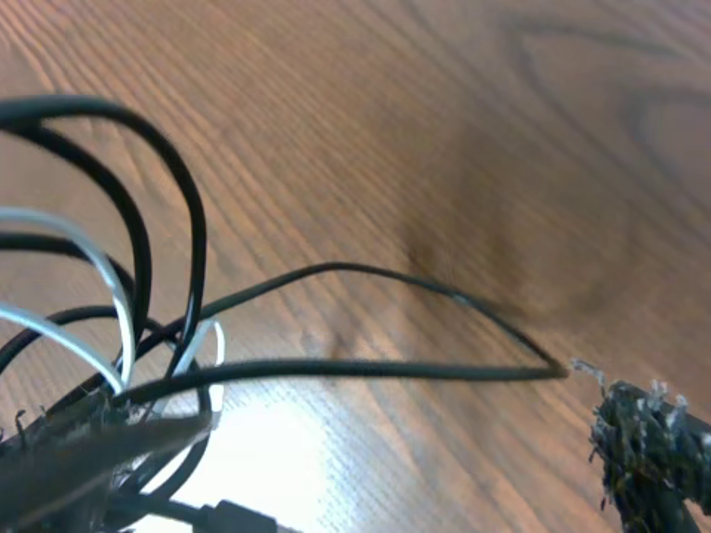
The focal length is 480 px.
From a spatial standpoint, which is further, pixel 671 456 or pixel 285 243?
pixel 285 243

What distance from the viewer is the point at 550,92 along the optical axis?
0.304 meters

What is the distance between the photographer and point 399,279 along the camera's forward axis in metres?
0.297

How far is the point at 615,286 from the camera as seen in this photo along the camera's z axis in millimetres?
271

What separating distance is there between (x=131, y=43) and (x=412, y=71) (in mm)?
237

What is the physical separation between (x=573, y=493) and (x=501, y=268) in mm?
126

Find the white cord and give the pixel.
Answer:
(68,227)

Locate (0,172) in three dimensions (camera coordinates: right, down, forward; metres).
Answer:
(-0.293, -0.078, 0.386)

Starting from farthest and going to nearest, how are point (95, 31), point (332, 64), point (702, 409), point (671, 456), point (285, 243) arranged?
point (95, 31) > point (332, 64) > point (285, 243) > point (702, 409) > point (671, 456)

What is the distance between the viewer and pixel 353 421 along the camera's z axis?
285 millimetres

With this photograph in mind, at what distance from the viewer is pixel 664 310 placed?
26.3 cm

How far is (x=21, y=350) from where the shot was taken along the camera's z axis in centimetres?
33.9

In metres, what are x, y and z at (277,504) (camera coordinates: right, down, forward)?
(-0.046, 0.141, 0.283)

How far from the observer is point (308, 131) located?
33.4 centimetres

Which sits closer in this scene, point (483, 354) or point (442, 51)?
point (483, 354)

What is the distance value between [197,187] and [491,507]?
27.6cm

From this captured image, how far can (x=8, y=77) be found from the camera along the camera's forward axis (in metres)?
0.409

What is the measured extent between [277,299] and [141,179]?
0.147 metres
